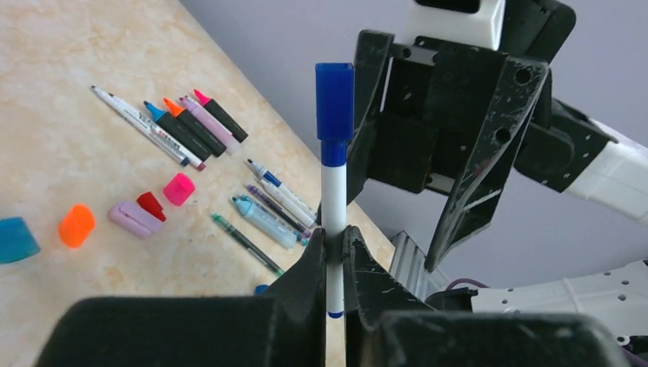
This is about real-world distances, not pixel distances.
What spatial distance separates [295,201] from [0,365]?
364 millimetres

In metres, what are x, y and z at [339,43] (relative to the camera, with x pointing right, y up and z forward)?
(0.029, 0.252, 0.681)

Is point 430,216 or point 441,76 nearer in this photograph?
point 441,76

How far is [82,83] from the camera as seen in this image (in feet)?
1.405

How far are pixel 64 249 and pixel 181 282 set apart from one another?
10.4 cm

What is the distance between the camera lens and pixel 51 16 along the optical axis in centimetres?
45.2

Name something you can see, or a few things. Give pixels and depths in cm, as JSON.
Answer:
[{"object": "white pen", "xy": [335, 200], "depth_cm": 13.6}]

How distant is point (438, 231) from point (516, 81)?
90 mm

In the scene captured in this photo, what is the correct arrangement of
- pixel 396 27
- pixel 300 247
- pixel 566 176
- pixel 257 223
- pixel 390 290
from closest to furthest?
pixel 390 290
pixel 566 176
pixel 257 223
pixel 300 247
pixel 396 27

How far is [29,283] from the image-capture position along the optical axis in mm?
289

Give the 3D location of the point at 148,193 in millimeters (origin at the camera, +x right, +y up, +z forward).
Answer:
(-181, -10, 393)

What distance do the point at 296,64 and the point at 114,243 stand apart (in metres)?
0.485

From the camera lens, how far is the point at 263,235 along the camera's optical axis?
1.619 feet

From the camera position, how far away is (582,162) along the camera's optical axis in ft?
0.949

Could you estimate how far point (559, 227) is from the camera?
676 mm

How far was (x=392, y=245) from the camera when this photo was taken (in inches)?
28.58

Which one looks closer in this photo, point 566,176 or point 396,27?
point 566,176

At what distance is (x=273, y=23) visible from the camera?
0.704 meters
